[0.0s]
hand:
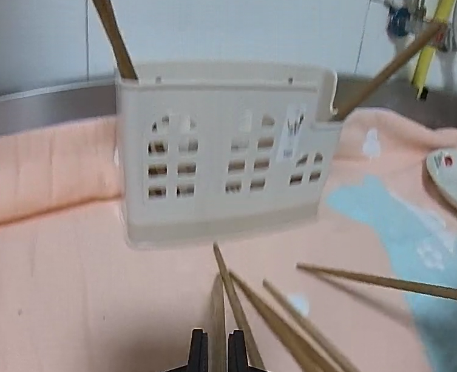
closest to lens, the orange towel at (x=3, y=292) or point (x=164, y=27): orange towel at (x=3, y=292)
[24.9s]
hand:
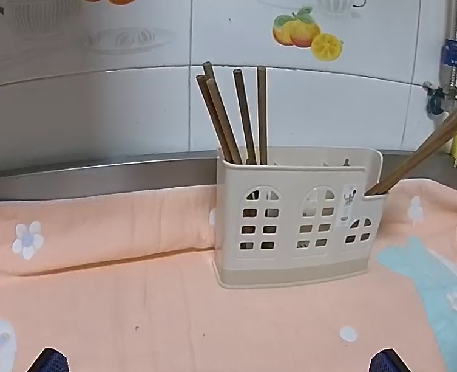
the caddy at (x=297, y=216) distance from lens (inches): 14.9
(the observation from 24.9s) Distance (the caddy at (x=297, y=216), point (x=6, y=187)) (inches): 13.3
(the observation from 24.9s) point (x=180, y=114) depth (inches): 17.6
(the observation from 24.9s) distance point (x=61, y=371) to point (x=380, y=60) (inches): 20.8
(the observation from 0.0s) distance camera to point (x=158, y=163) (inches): 10.8
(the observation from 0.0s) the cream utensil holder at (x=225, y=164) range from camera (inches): 11.5
